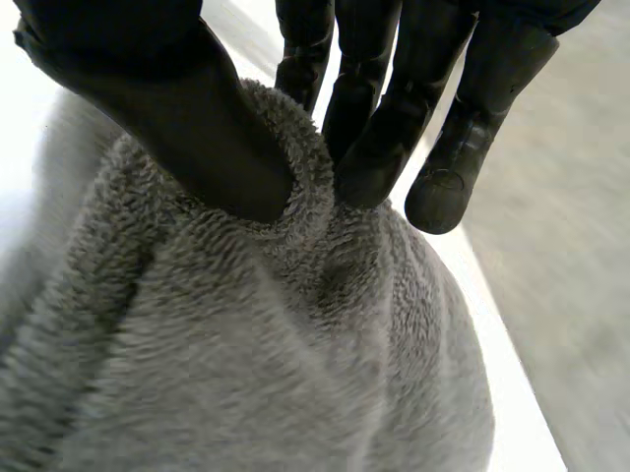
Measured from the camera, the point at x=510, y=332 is 580 mm away.
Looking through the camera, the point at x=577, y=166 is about 587 mm away.
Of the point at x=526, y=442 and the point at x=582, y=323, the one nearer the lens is the point at x=526, y=442.
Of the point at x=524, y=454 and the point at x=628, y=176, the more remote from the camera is the point at x=628, y=176.
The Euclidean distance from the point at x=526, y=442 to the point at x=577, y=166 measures 406 mm.
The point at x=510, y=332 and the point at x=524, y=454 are 199 mm apart.
